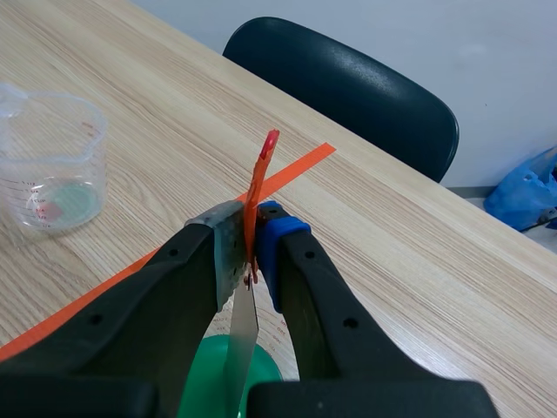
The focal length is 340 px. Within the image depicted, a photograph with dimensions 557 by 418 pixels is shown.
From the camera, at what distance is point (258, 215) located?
117 mm

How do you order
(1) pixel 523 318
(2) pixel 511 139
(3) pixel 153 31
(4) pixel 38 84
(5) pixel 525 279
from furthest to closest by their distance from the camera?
1. (2) pixel 511 139
2. (3) pixel 153 31
3. (4) pixel 38 84
4. (5) pixel 525 279
5. (1) pixel 523 318

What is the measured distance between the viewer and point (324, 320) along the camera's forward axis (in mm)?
66

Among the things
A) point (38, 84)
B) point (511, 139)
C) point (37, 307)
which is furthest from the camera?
point (511, 139)

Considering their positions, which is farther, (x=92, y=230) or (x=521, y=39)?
(x=521, y=39)

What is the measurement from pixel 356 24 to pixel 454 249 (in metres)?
0.767

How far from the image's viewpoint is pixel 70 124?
0.296 meters

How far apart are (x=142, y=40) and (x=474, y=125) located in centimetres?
126.6

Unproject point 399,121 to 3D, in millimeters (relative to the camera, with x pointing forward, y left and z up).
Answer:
(525, -179, 132)

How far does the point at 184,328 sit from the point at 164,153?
0.336m

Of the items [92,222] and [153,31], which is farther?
[153,31]

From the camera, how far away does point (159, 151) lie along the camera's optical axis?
394 millimetres

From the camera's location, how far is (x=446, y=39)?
1.030 m

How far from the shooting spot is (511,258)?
1.328 feet

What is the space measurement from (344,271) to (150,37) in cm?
53.6

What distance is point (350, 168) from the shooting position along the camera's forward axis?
456 millimetres

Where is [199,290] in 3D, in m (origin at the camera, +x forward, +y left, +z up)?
(0.095, 0.023, -0.023)

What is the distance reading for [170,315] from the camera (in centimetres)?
8.0

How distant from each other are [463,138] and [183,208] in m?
1.373

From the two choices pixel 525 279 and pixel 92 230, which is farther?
pixel 525 279

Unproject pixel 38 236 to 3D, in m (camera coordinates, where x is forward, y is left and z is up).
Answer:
(0.284, 0.207, -0.025)

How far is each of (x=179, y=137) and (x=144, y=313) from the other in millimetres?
379

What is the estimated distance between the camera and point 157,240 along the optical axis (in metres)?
0.308
